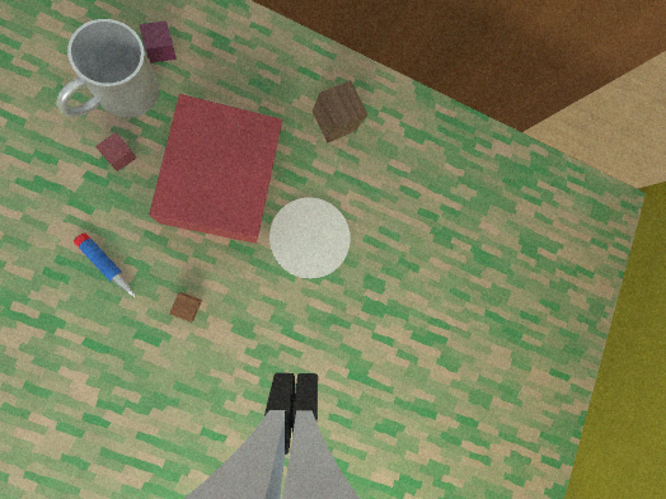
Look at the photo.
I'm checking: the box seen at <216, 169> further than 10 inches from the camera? Yes
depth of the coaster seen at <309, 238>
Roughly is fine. Around 20 inches
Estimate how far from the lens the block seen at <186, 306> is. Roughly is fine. Around 18 inches
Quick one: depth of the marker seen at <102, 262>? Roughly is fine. Around 18 inches
